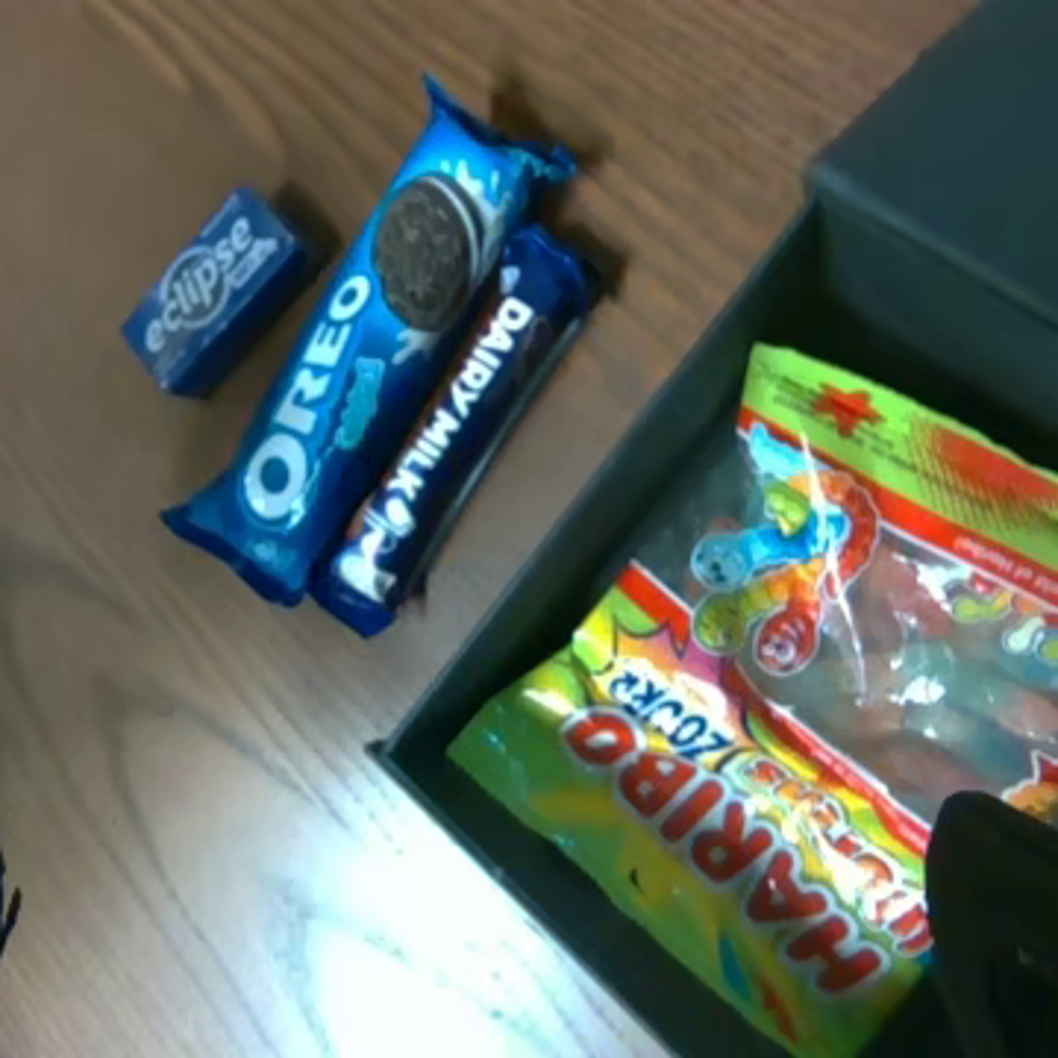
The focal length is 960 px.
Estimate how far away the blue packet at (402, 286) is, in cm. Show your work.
Actual size ≈ 16.6 cm
Edges: (235, 565), (496, 132)
Size in pixels = √((496 − 235)² + (565 − 132)²) = 506 px
Distance from the camera = focal length × actual size / size in pixels = 960 × 16.6 / 506 = 31.5 cm
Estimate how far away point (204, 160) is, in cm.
39.1
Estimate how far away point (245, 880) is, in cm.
35.9
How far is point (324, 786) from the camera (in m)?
0.35
